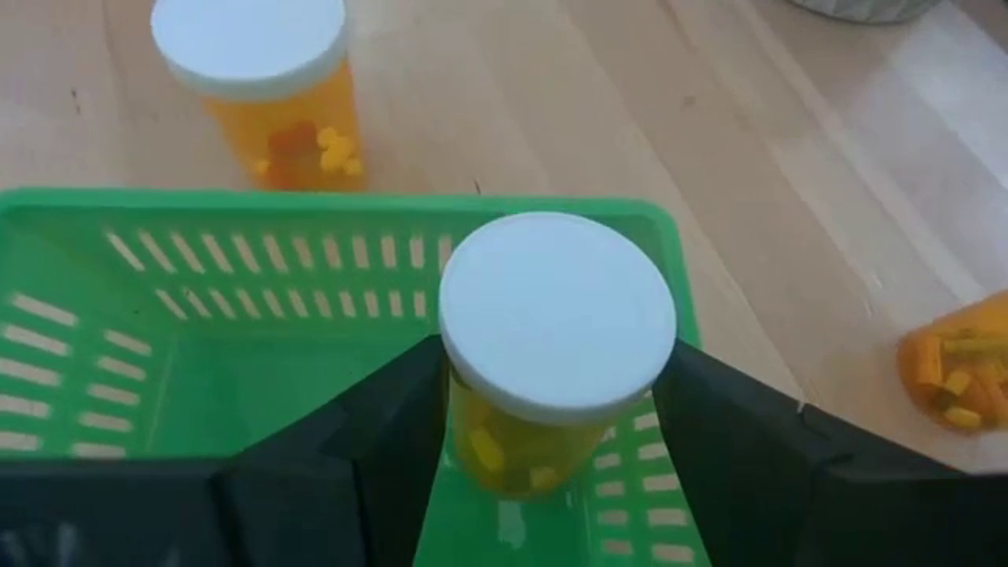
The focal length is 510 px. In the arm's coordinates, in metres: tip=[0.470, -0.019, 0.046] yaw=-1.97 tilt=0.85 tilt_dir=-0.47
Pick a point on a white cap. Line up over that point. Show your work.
White cap: at (555, 315)
Going straight down, the gripper lands at: (550, 369)
Gap right in the image: about -0.003 m
Gap up in the image: about 0.002 m
Image right, in the arm's axes = (cos(yaw), sin(yaw)) = (cos(-1.97), sin(-1.97)) = (-0.389, -0.921)
Image up, in the arm's axes = (-sin(yaw), cos(yaw)) = (0.921, -0.389)
Move = gap right * image right + gap up * image up = -0.003 * (-0.389, -0.921) + 0.002 * (0.921, -0.389) = (0.003, 0.002) m
New position = tip + move = (0.470, -0.019) + (0.003, 0.002) = (0.473, -0.017) m
Distance to move = sqrt(0.003^2 + 0.002^2) = 0.004 m
Lined up already (within 0.02 m)? 0.004 < 0.02, so yes
